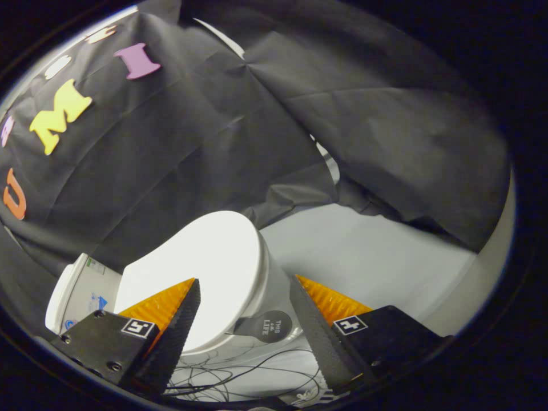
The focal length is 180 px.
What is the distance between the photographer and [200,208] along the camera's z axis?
3.185ft

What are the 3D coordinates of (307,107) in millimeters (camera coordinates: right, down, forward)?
(138, -405, 572)

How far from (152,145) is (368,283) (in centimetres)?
106.8

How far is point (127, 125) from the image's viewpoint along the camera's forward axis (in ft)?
1.846

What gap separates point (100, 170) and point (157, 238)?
0.567 meters

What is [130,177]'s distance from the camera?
0.692 metres

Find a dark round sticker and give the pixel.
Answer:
[273, 326]

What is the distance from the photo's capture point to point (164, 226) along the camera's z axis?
904mm

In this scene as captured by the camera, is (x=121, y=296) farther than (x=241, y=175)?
No

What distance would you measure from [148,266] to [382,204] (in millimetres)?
821

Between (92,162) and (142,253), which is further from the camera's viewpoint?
(142,253)

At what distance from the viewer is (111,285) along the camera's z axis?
0.338 metres

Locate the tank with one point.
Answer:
(84, 291)

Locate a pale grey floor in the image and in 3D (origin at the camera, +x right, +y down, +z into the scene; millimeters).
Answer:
[366, 257], at (322, 195, 544)

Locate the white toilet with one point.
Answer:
(269, 285)

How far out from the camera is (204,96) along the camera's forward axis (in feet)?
2.188

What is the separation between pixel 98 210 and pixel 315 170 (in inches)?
47.40

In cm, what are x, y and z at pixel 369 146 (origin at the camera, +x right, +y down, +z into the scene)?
(30.3, -20.7, 48.9)

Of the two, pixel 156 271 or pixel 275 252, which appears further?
pixel 275 252

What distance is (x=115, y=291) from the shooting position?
0.328 m

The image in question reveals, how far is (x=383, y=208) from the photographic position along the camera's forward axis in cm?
63.3
